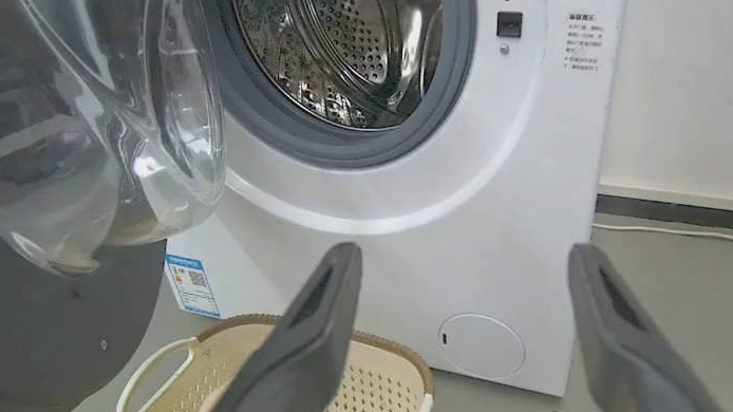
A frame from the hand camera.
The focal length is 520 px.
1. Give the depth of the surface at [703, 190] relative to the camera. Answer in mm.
It's about 920 mm away.
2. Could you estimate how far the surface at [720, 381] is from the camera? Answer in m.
Roughly 0.636 m.
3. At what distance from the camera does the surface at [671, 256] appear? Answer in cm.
89.0 cm from the camera.
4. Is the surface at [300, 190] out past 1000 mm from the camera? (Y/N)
N
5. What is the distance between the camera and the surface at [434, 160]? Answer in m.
The camera is 0.555 m from the surface at [434, 160].
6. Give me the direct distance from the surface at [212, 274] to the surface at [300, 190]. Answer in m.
About 0.223 m apart.
